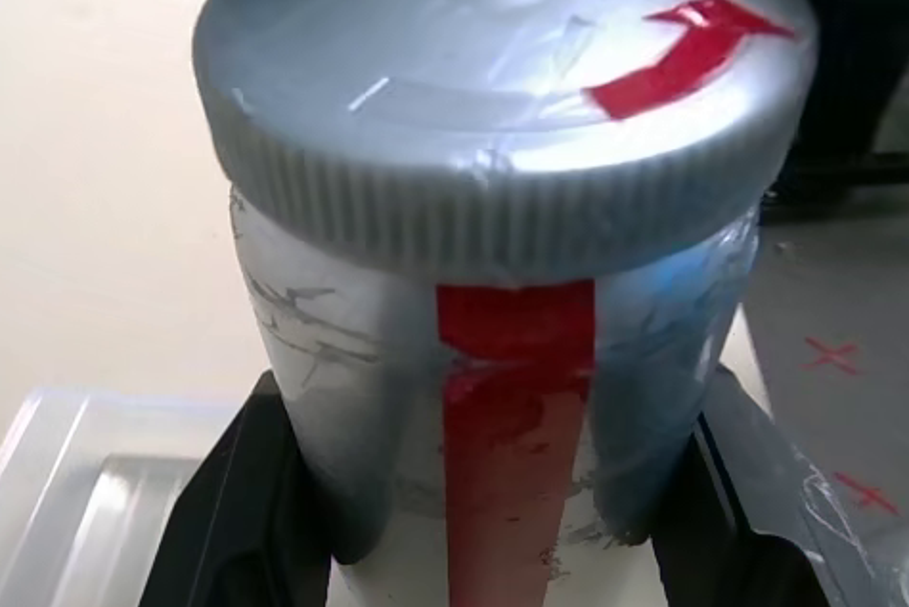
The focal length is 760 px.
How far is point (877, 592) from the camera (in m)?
0.073
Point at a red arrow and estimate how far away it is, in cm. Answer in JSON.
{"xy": [718, 22], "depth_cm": 6.0}
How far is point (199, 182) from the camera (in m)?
0.389
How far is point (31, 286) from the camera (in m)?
0.329
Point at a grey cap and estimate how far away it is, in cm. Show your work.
Position in the image: (500, 85)
Opposite edges: (199, 84), (806, 84)
Size in the image = 806 − 199 = 607 px
Real size ≈ 4.8 cm
Distance from the camera = focal length × real size / size in the image = 760 × 4.8 / 607 = 6.0 cm
